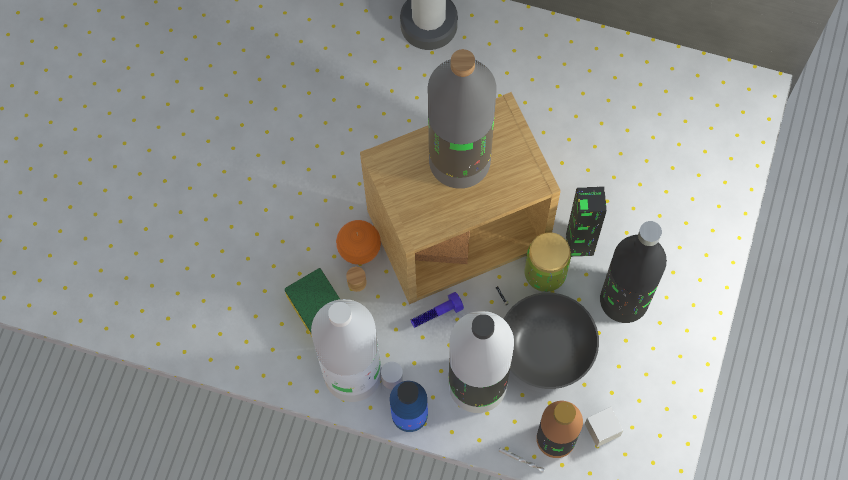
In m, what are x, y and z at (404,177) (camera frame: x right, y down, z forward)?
(-0.028, -0.089, 2.092)

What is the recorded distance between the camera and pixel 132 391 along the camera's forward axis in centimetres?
286.5

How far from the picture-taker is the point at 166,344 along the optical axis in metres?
2.25

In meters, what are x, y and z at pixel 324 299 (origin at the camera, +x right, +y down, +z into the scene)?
(-0.151, 0.090, 2.238)

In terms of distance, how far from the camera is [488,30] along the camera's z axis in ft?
7.98

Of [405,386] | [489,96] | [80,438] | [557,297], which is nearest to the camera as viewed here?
[489,96]

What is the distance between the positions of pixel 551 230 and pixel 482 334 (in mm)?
351

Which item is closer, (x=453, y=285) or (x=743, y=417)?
(x=453, y=285)

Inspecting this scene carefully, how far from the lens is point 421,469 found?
2.81 metres

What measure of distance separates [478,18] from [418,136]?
0.41 m

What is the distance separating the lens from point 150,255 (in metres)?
2.30

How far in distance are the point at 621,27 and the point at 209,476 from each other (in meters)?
1.15

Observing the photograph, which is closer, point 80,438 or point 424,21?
point 424,21

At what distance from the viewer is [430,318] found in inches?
88.41

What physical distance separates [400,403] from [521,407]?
8.45 inches

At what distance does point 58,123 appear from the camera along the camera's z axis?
2383 millimetres

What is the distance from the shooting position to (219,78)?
2.41 m
